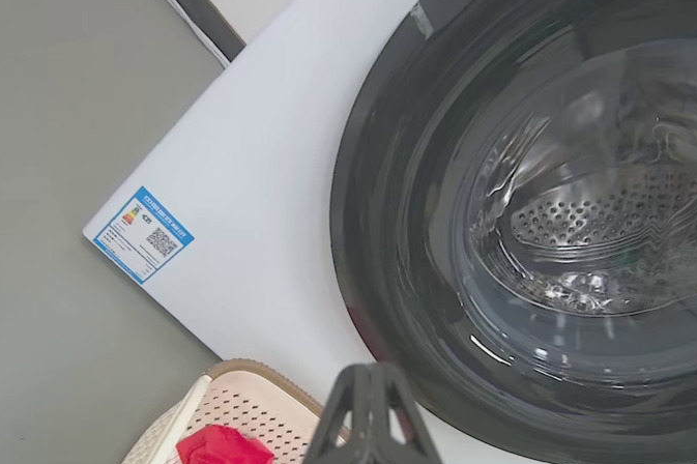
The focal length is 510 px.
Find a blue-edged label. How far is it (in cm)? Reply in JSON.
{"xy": [142, 238], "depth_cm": 52.9}
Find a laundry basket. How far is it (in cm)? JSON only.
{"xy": [242, 397], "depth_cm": 51.9}
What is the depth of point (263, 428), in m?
0.55
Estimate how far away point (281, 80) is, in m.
0.39
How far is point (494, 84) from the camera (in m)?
0.36
